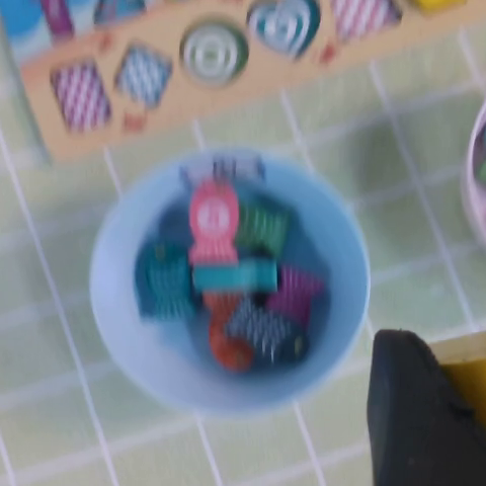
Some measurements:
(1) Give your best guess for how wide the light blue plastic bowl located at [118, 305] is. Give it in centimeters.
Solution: That'd be about 11.8 centimeters.
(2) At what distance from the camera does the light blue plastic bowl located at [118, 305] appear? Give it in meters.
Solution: Around 0.279 meters.
